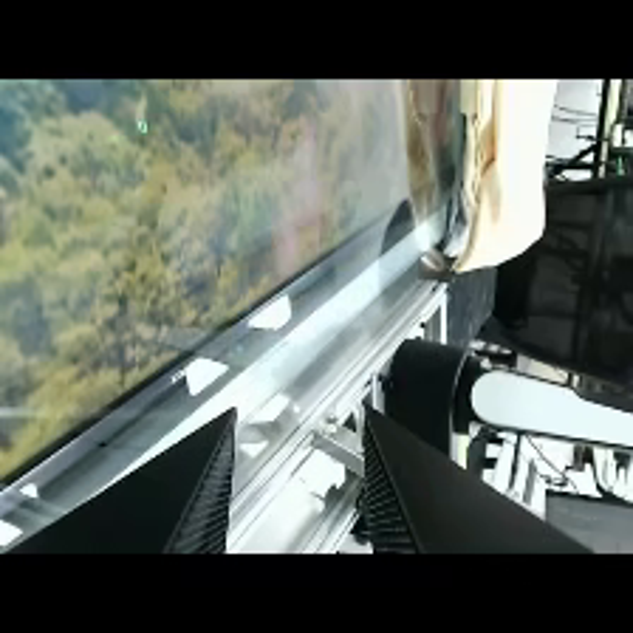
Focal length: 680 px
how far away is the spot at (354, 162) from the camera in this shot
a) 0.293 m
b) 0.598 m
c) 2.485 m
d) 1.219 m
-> b
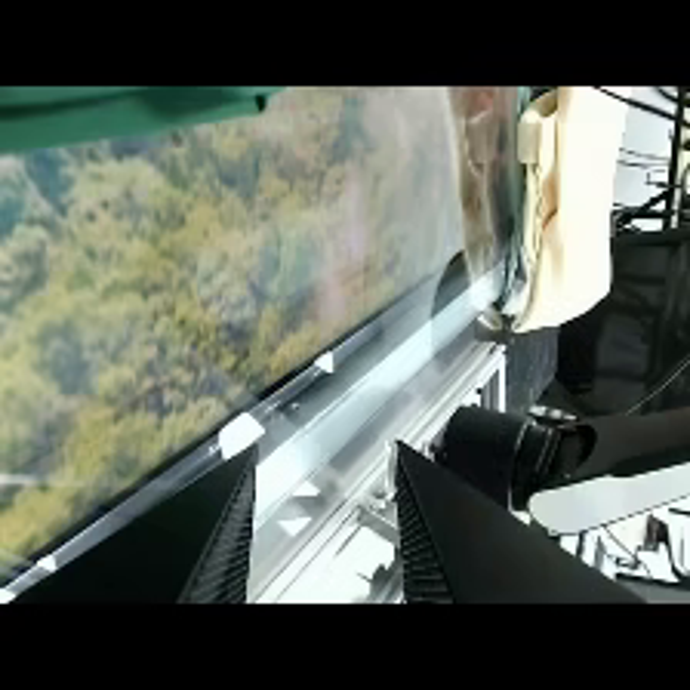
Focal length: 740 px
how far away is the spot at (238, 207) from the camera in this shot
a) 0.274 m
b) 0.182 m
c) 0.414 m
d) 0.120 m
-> c
